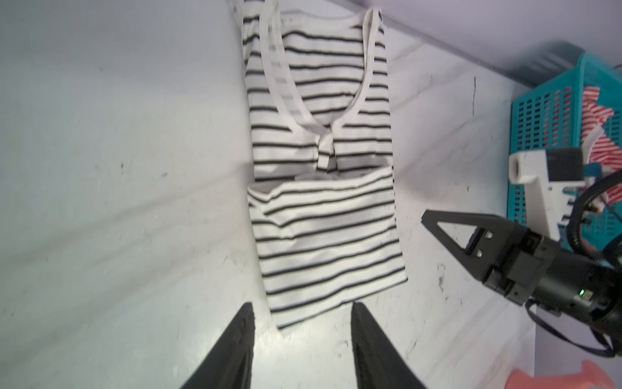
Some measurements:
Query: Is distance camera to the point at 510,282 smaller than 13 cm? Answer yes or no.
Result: No.
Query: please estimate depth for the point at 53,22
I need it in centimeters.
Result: 18.5 cm.
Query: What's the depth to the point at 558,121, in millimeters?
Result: 382 mm.
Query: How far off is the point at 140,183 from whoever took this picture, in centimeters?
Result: 21.1 cm.
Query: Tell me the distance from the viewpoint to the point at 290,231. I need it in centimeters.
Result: 27.0 cm.
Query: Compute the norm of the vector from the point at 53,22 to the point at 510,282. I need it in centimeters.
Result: 46.5 cm.
